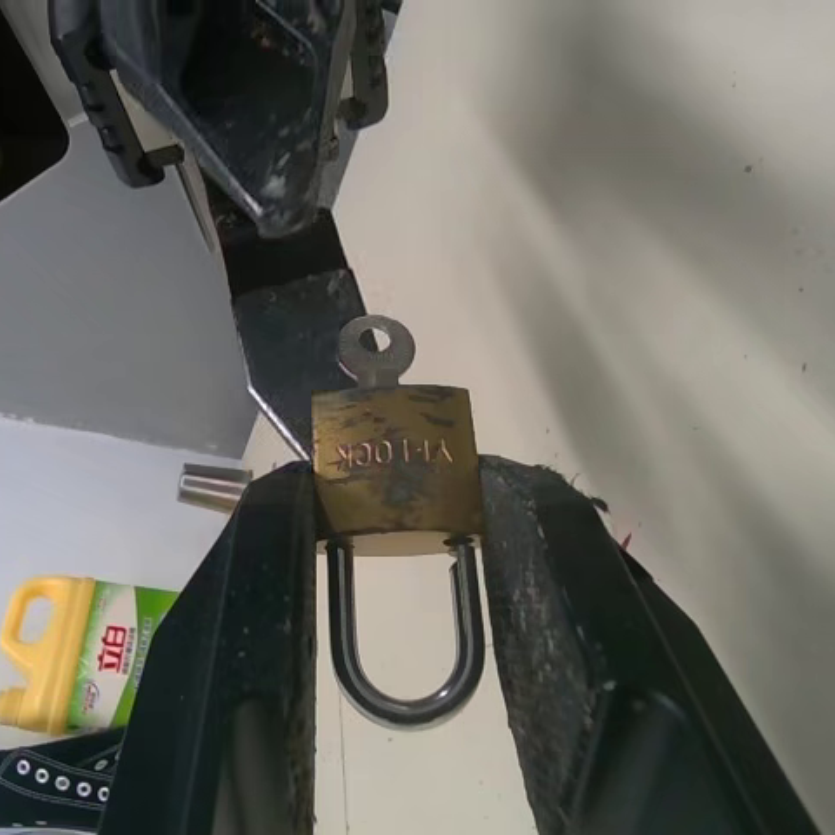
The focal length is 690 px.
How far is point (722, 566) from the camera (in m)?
0.143
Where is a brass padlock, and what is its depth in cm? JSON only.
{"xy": [395, 456], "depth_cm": 9.6}
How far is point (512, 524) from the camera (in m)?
0.083
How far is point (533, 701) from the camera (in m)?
0.073
